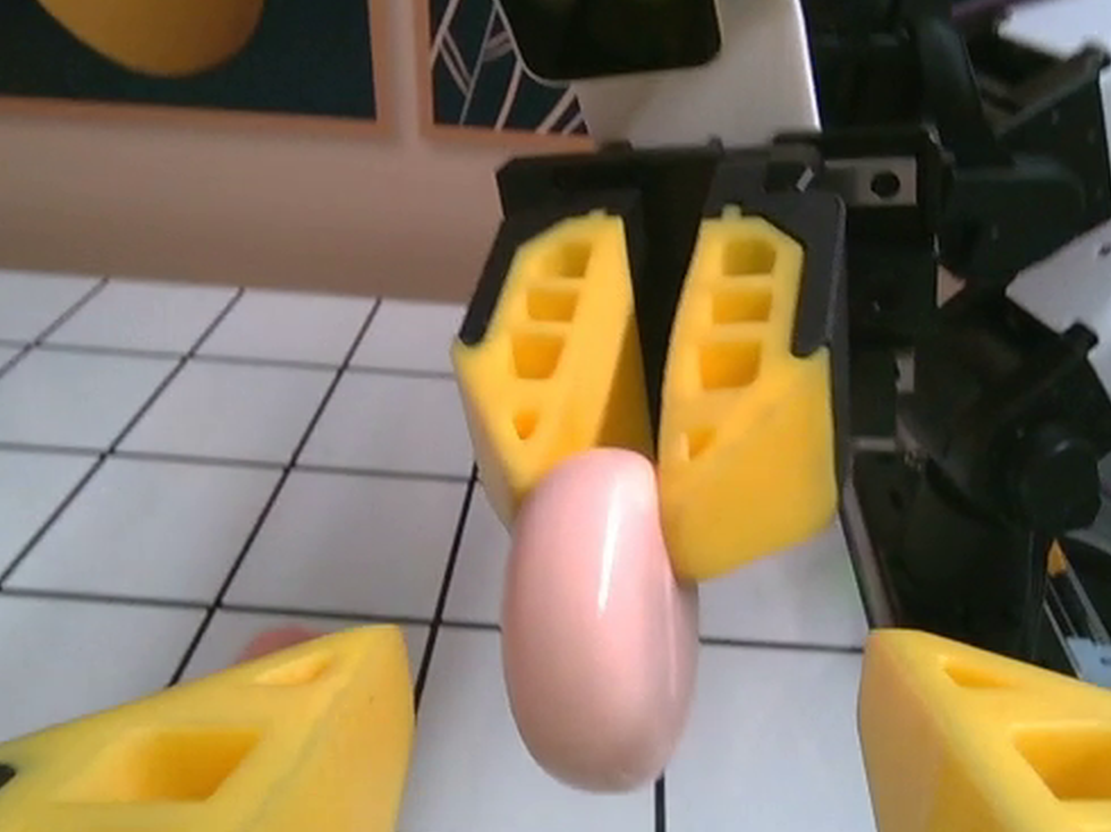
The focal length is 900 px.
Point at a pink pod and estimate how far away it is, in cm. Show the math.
Position in the image: (597, 624)
Edges: (599, 450), (599, 790)
Apparent span = 790 − 450 = 340 px
Physical span ≈ 4.5 cm
Depth = focal length × physical span / apparent span = 900 × 4.5 / 340 = 11.9 cm
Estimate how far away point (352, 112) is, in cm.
65.5
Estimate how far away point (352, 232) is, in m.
0.697
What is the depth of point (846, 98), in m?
0.263
